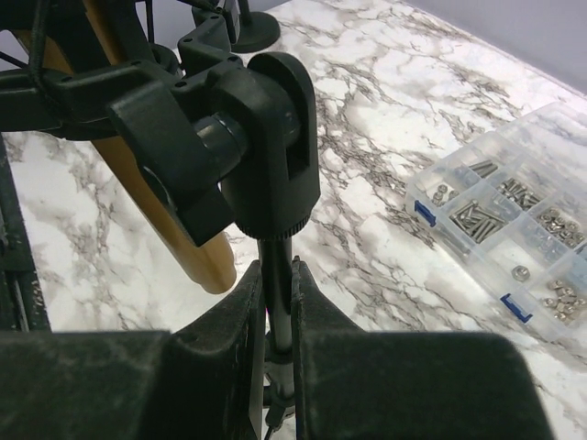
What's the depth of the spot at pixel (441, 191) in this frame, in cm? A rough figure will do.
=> 41
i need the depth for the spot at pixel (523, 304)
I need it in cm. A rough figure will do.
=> 31
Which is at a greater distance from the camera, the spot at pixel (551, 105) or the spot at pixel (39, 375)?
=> spot at pixel (551, 105)
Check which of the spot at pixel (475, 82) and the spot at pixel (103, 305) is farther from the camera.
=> spot at pixel (475, 82)
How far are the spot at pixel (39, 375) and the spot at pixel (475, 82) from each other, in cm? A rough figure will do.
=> 60
